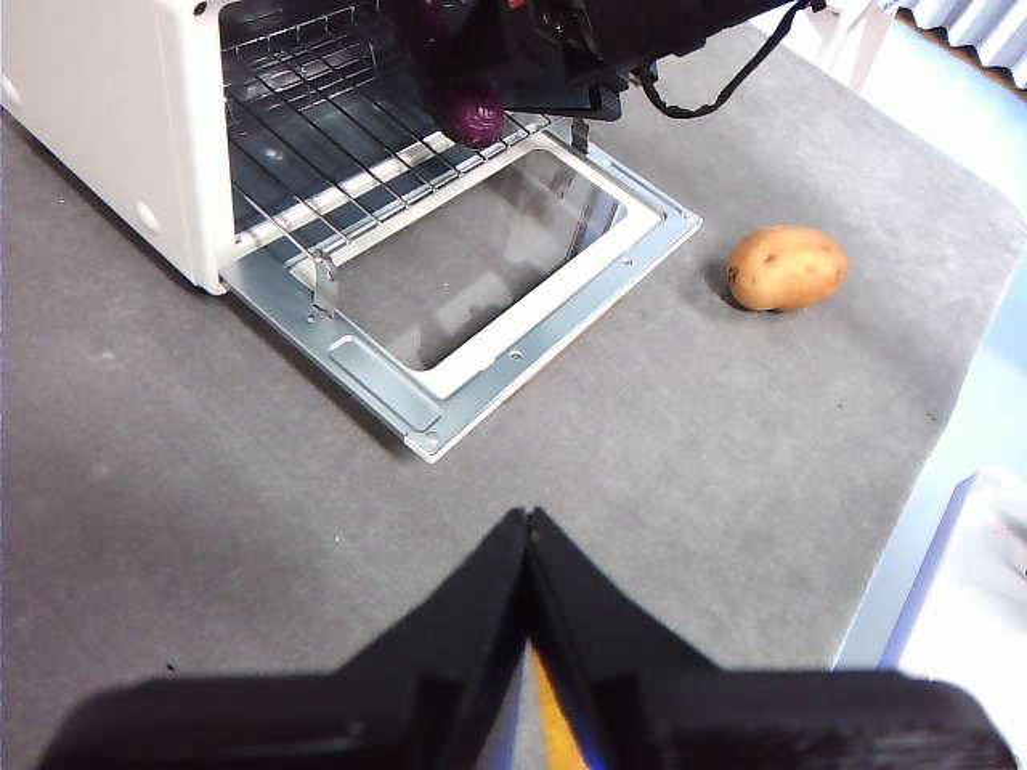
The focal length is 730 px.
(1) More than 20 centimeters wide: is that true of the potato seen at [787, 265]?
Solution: nope
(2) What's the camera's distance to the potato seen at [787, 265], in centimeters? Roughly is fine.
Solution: 52 centimeters
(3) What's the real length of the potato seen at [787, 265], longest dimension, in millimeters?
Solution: 88 millimeters
